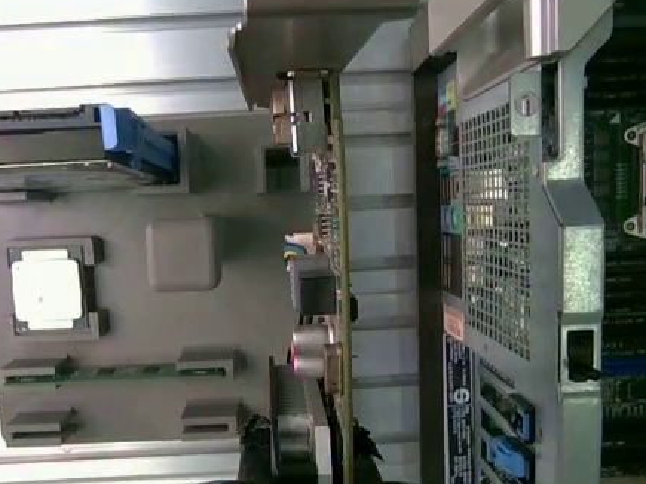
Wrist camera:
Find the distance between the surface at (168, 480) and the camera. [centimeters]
38.1 centimeters
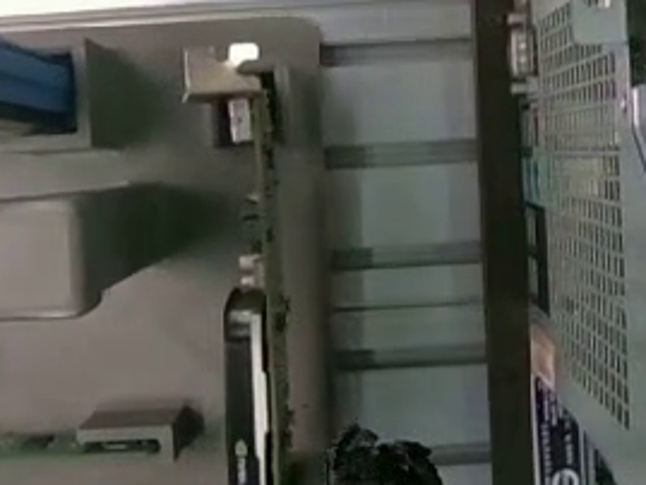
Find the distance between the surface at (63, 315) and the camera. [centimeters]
22.7 centimeters
